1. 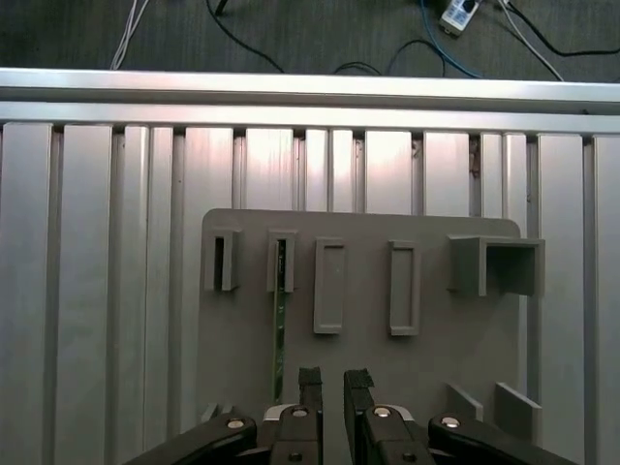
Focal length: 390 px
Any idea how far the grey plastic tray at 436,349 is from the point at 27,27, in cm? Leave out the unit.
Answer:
140.6
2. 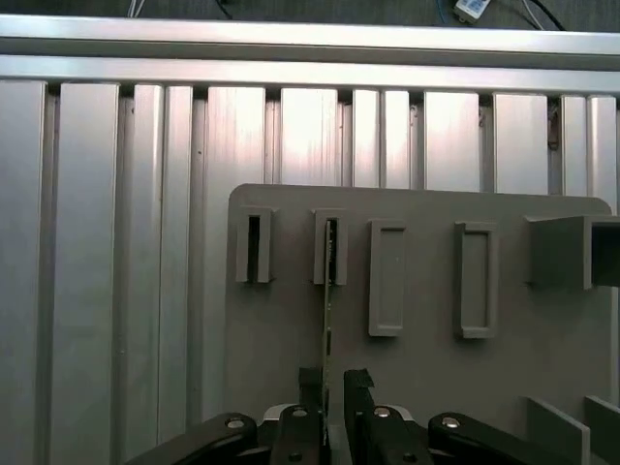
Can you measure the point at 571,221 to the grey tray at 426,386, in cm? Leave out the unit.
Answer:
10.7
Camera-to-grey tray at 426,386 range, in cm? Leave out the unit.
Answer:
20.0
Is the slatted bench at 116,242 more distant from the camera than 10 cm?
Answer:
yes
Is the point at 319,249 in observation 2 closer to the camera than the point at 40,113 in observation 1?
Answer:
yes
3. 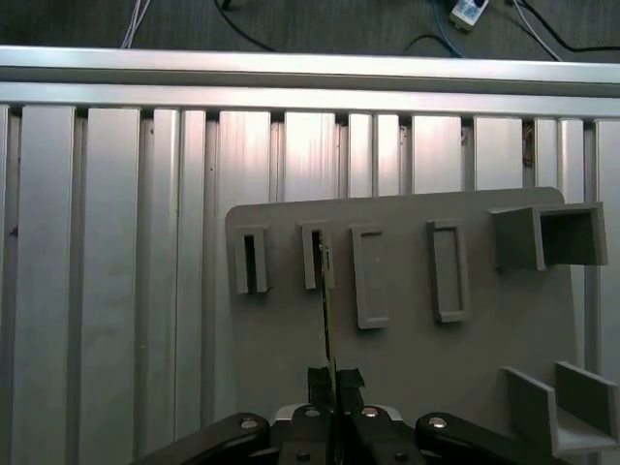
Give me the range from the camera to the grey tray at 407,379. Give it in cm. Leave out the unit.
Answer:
22.6
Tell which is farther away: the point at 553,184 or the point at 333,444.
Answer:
point at 553,184
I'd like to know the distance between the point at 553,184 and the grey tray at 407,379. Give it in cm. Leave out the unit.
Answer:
15.3
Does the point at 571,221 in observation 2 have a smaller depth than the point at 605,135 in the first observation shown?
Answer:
yes
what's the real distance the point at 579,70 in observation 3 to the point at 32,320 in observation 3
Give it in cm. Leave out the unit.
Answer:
37.3
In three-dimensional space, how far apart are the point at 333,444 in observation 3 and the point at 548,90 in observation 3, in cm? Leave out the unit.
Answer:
25.6
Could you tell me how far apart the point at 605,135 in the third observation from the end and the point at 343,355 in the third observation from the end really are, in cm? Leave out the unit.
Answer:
23.5
